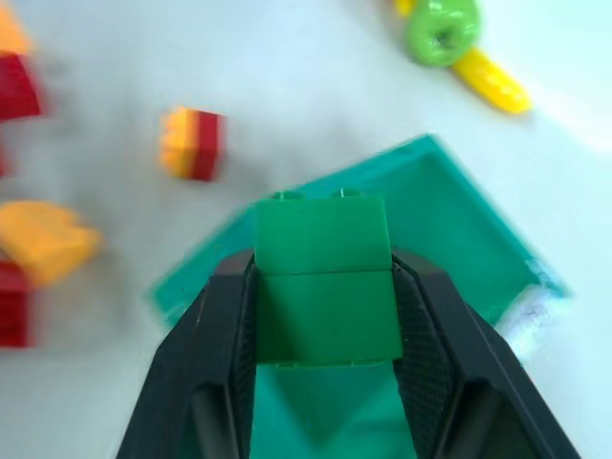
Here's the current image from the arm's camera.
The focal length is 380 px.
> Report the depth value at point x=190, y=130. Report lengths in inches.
about 8.2 in
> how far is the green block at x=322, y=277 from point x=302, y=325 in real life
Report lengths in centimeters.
about 1.1 cm
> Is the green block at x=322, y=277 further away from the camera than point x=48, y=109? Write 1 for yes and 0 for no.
0
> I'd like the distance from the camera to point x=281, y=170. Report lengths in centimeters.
about 24.8 cm
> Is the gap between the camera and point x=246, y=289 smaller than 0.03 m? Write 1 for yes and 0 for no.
0
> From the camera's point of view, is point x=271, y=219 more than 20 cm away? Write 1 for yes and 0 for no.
0
